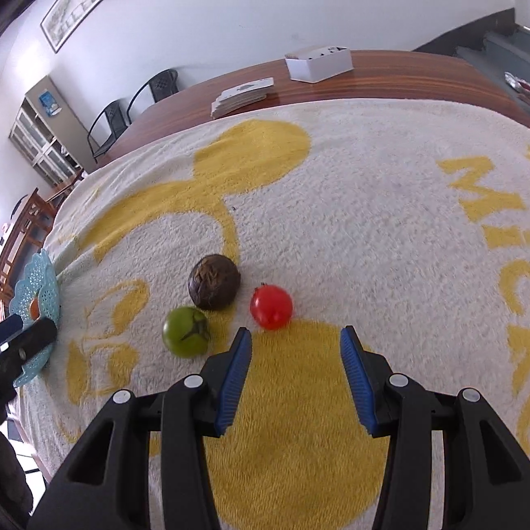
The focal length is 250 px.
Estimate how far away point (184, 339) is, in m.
0.139
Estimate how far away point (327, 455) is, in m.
0.110
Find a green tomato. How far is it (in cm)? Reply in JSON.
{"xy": [186, 331], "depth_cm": 14.0}
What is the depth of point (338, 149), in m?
0.225
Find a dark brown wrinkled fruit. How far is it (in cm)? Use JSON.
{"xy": [214, 281], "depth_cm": 15.8}
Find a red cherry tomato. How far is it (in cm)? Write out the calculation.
Location: (271, 307)
Opposite edges: (250, 300), (293, 315)
Size in pixels = sqrt((293 - 250)^2 + (315 - 300)^2) = 46 px
Real size: about 2.7 cm
Distance = focal length * real size / size in pixels = 250 * 2.7 / 46 = 14.7 cm
